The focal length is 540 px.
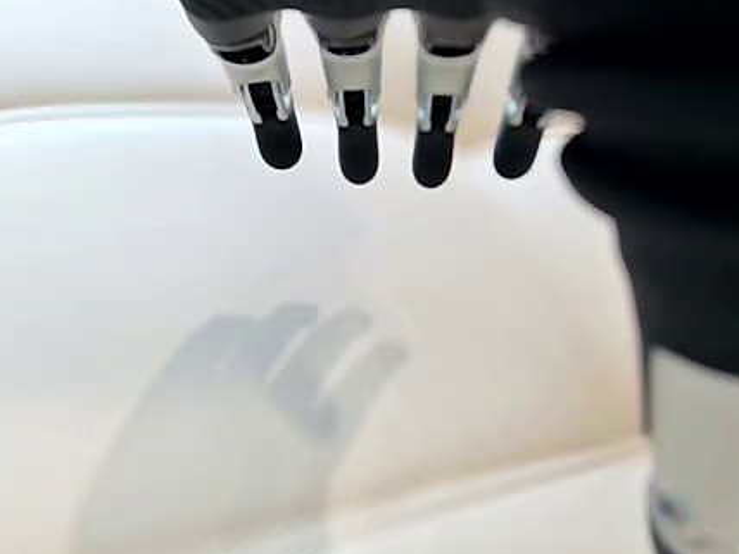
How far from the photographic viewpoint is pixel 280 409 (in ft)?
0.669

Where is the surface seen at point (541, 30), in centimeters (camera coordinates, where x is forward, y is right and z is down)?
(5.8, 1.9, -2.7)

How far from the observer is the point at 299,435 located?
201 millimetres

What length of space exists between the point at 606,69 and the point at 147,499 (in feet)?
0.589

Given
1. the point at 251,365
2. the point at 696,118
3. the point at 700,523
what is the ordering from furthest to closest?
the point at 251,365 > the point at 700,523 > the point at 696,118

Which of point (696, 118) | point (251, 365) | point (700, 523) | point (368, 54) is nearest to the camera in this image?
point (696, 118)

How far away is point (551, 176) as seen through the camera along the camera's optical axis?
32.0 centimetres

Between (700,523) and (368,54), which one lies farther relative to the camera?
(368,54)

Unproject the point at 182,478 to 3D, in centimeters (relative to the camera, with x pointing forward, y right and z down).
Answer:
(18.4, -5.8, 6.4)

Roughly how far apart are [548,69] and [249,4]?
5.8 centimetres

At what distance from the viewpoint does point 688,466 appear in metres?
0.073

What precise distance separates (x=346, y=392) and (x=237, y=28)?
0.469ft

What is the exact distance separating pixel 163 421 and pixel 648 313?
0.550ft

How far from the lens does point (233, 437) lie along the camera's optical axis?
0.194 metres

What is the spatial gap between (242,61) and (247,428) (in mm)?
122

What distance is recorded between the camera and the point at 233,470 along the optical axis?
0.621 feet

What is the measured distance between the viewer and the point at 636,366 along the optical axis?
0.898 feet

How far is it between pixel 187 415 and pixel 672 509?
157 millimetres

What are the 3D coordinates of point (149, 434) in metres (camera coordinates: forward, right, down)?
(0.188, -0.070, 0.051)

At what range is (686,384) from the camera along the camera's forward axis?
6.6cm

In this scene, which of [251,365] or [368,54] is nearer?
[368,54]

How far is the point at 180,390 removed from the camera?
19.8 centimetres
